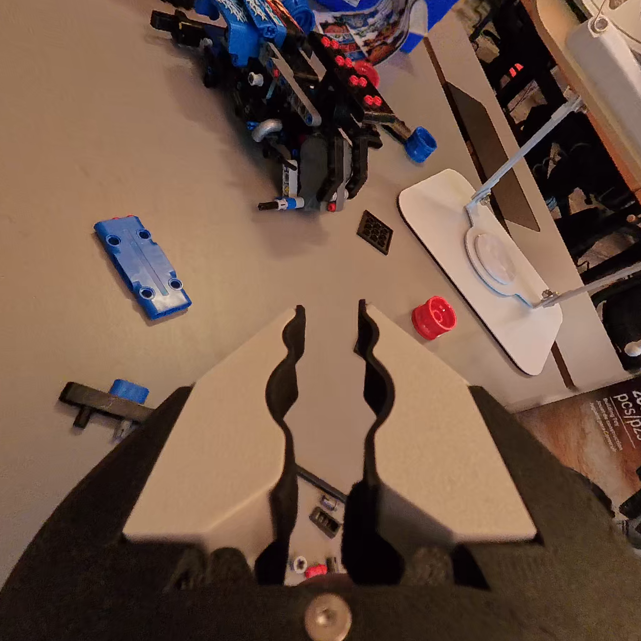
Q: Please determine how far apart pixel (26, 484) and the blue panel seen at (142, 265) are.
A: About 10.9 centimeters
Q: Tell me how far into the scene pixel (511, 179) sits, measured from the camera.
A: About 57.9 centimeters
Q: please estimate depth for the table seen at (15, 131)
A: About 21.4 centimeters
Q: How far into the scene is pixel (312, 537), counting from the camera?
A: About 19.6 centimeters
